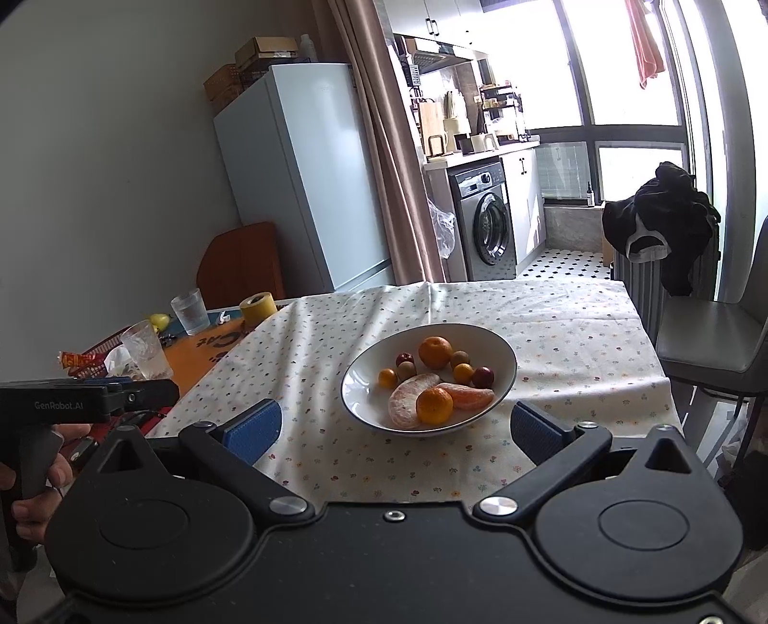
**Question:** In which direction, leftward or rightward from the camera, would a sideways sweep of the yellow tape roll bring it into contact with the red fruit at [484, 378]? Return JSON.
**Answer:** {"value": "rightward"}

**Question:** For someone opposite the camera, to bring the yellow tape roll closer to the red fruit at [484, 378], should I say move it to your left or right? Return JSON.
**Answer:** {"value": "left"}

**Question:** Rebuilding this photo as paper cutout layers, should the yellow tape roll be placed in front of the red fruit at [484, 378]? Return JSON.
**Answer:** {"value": "no"}

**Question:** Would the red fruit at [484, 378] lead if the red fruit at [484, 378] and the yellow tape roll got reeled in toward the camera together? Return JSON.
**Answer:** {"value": "yes"}

